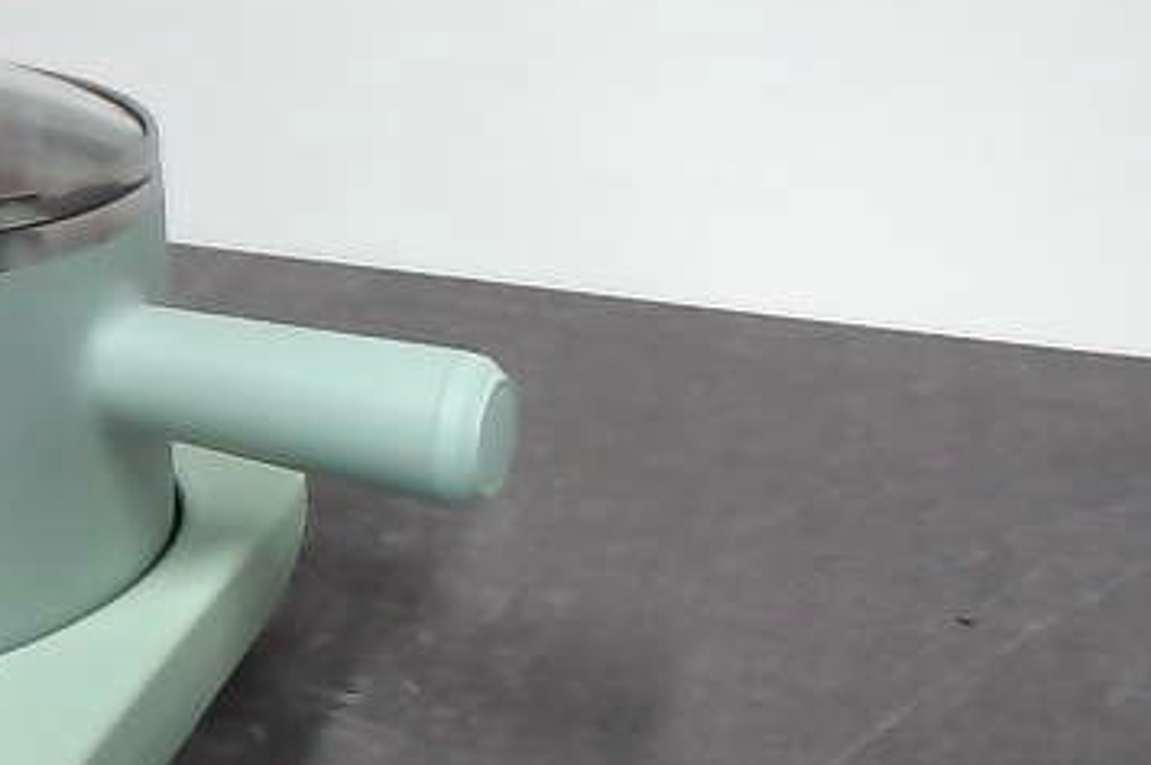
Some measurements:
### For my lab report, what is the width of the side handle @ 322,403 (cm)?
2.9 centimetres

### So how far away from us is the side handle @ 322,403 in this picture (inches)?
11.5 inches

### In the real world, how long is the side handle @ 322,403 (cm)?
8.6 centimetres

